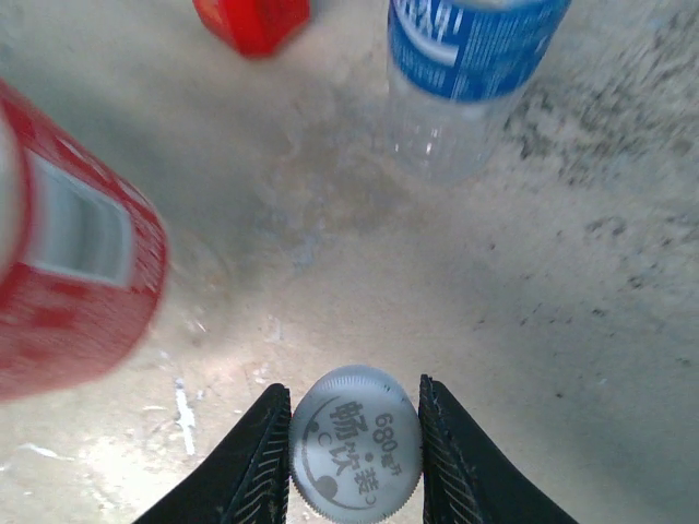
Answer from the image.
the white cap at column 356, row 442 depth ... 87 millimeters
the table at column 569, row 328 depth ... 215 millimeters
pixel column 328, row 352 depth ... 220 millimeters
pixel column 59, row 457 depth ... 214 millimeters
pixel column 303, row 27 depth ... 274 millimeters
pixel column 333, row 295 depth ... 228 millimeters
